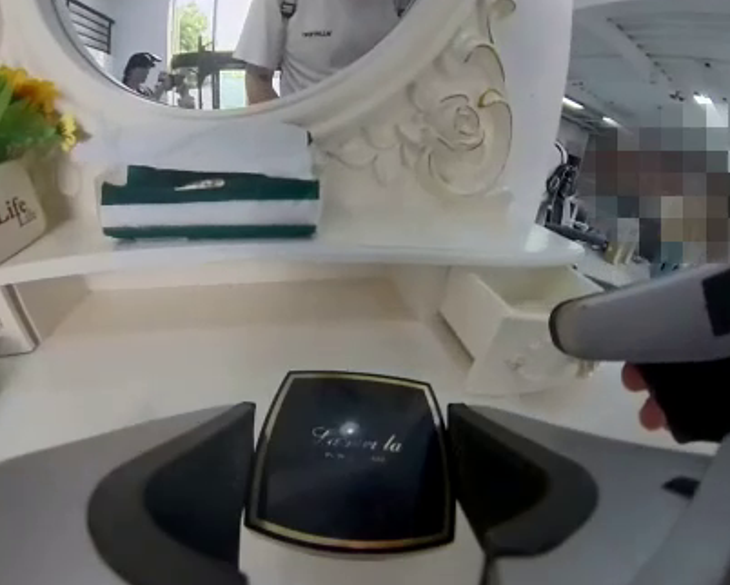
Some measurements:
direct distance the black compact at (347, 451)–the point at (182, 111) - 30 centimetres
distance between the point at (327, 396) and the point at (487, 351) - 12 centimetres
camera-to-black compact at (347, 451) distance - 9 centimetres
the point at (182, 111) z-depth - 20 centimetres
